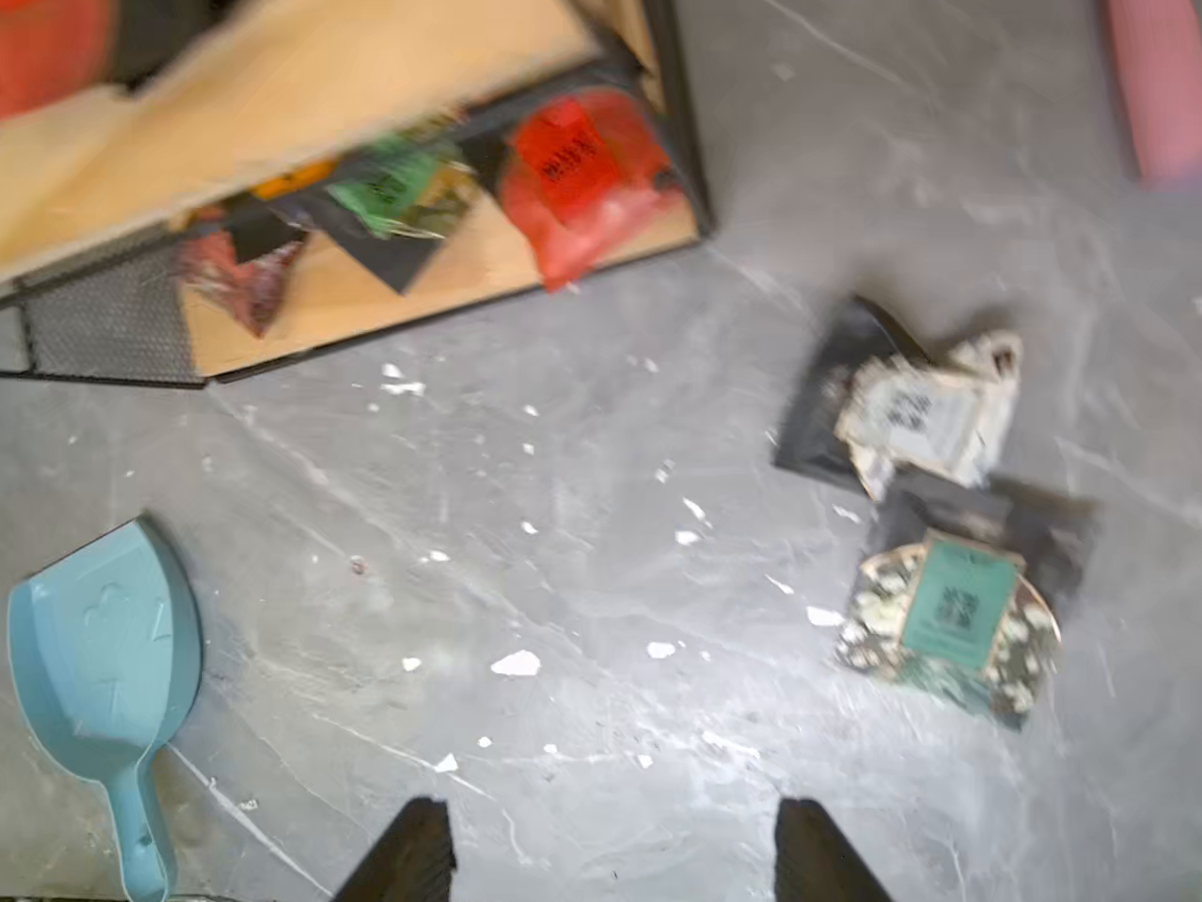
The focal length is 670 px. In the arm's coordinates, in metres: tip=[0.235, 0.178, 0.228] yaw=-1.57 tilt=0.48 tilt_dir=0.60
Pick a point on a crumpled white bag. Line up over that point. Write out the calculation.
Crumpled white bag: pixel (923, 414)
Spot straight below the gripper: (738, 538)
Error right in the image ≈ 0.074 m
Error up in the image ≈ 0.054 m
Image right, in the arm's axes = (cos(yaw), sin(yaw)) = (cos(-1.57), sin(-1.57)) = (0.001, -1.000)
Image up, in the arm's axes = (-sin(yaw), cos(yaw)) = (1.000, 0.001)
Move = error right × image right + error up × image up = 0.074 × (0.001, -1.000) + 0.054 × (1.000, 0.001) = (0.054, -0.074) m
Goal = tip + move = (0.235, 0.178) + (0.054, -0.074) = (0.289, 0.104) m
Length of the move = √(0.054² + (-0.074)²) = 0.092 m
Lined up before the move (within 0.02 m)? 0.092 ≥ 0.02, so no
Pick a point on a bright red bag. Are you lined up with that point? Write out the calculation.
Bright red bag: pixel (581, 168)
Spot straight below the gripper: (738, 538)
Error right in the image ≈ -0.069 m
Error up in the image ≈ 0.153 m
Image right, in the arm's axes = (cos(yaw), sin(yaw)) = (cos(-1.57), sin(-1.57)) = (0.001, -1.000)
Image up, in the arm's axes = (-sin(yaw), cos(yaw)) = (1.000, 0.001)
Move = error right × image right + error up × image up = -0.069 × (0.001, -1.000) + 0.153 × (1.000, 0.001) = (0.153, 0.069) m
Goal = tip + move = (0.235, 0.178) + (0.153, 0.069) = (0.388, 0.247) m
Length of the move = √(0.153² + 0.069²) = 0.168 m
Lined up (within 0.02 m)? 0.168 ≥ 0.02, so no
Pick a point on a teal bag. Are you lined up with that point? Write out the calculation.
Teal bag: pixel (956, 608)
Spot straight below the gripper: (738, 538)
Error right in the image ≈ 0.091 m
Error up in the image ≈ -0.022 m
Image right, in the arm's axes = (cos(yaw), sin(yaw)) = (cos(-1.57), sin(-1.57)) = (0.001, -1.000)
Image up, in the arm's axes = (-sin(yaw), cos(yaw)) = (1.000, 0.001)
Move = error right × image right + error up × image up = 0.091 × (0.001, -1.000) + (-0.022) × (1.000, 0.001) = (-0.022, -0.091) m
Goal = tip + move = (0.235, 0.178) + (-0.022, -0.091) = (0.213, 0.087) m
Length of the move = √((-0.022)² + (-0.091)²) = 0.094 m
Lined up (within 0.02 m)? 0.094 ≥ 0.02, so no
